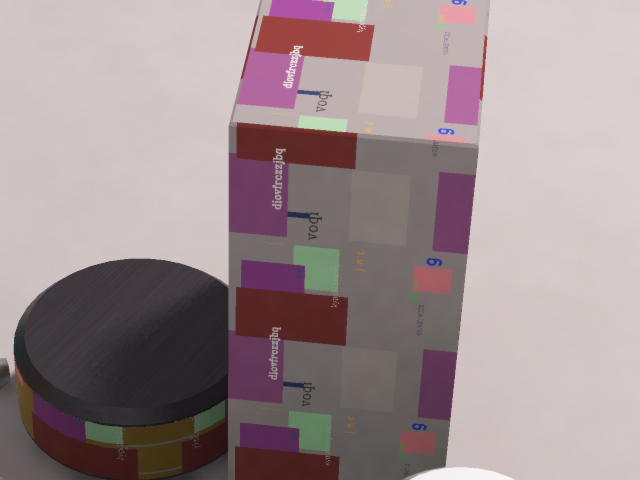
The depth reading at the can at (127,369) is 65.2 cm.
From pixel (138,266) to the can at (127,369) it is 5.4 cm.
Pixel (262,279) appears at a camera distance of 51.0 cm.
